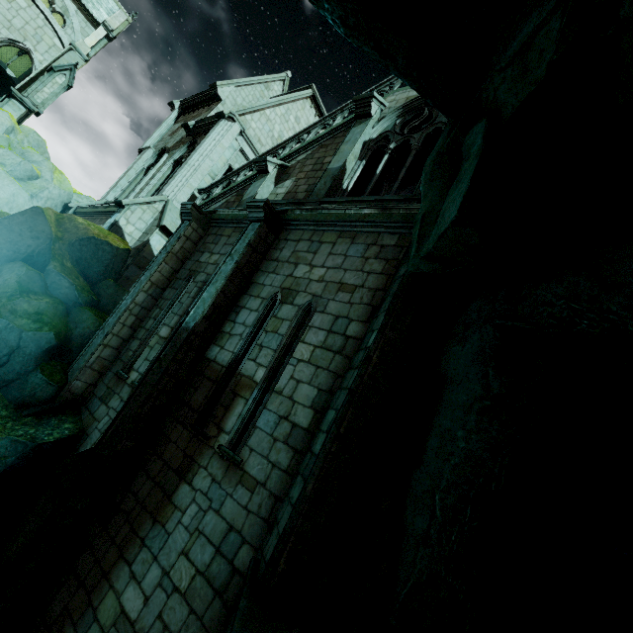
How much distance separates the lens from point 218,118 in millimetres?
15148

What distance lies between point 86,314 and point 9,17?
892 inches

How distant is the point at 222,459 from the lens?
529cm

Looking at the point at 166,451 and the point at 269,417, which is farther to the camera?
the point at 166,451

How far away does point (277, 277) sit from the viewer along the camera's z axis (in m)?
7.08

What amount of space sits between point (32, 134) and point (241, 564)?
21.9 meters

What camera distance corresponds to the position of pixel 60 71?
55.5ft

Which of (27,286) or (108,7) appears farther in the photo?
(108,7)

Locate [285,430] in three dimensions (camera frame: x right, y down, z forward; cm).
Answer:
(-49, 181, 501)

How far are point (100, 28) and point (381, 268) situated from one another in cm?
3192

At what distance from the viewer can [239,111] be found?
15.3m

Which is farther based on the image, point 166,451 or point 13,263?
point 13,263

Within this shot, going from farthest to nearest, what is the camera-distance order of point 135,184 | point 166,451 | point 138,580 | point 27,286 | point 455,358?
point 135,184, point 27,286, point 166,451, point 138,580, point 455,358

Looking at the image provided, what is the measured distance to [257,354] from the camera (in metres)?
6.15

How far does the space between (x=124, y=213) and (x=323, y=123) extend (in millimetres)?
8485

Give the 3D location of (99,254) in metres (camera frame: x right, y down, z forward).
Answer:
(-6.92, -1.97, 10.09)

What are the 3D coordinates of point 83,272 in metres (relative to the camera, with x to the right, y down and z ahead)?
(-7.21, -1.36, 9.80)

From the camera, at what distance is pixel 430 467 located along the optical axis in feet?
12.2

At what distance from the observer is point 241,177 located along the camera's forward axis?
42.7 ft

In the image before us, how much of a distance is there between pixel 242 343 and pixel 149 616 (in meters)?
4.22

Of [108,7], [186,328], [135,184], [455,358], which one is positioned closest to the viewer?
[455,358]

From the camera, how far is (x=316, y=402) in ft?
16.5

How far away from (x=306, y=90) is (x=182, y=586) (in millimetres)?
21849
